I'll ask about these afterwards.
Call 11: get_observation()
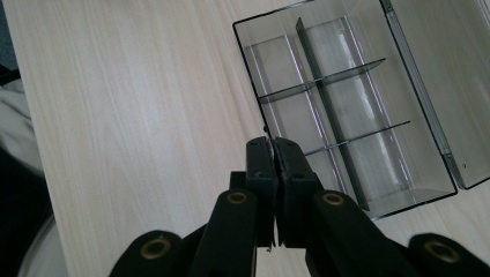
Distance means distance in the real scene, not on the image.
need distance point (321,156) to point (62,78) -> ~0.265 m
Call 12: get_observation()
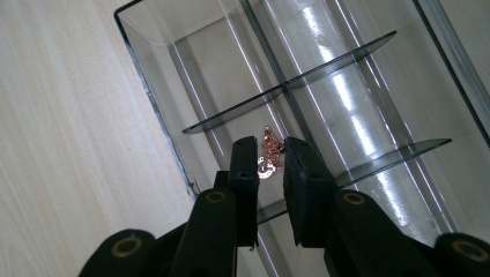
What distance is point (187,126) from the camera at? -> ~0.158 m
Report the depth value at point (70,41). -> ~0.167 m
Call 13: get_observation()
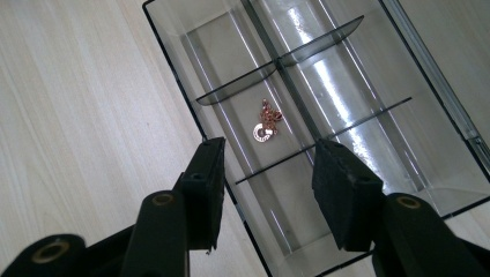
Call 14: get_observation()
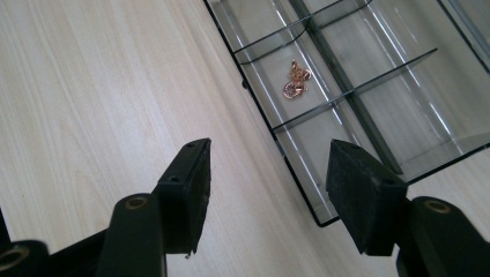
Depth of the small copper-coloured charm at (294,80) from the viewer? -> ~0.190 m
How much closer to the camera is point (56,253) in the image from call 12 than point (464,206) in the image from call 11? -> 0.066 m
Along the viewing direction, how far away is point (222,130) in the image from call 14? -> ~0.190 m
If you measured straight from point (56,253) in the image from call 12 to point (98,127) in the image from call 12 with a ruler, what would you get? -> ~0.089 m
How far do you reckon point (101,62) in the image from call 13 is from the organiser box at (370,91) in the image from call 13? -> ~0.206 m
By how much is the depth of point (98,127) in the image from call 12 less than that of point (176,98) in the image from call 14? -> 0.033 m
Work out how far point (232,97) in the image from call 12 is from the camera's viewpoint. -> ~0.155 m
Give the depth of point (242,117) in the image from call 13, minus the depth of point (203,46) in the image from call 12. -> 0.027 m
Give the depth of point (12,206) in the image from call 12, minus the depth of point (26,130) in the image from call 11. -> -0.162 m
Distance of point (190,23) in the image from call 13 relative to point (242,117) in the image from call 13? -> ~0.084 m
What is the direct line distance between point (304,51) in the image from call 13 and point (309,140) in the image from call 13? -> ~0.061 m
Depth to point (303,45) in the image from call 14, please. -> ~0.192 m
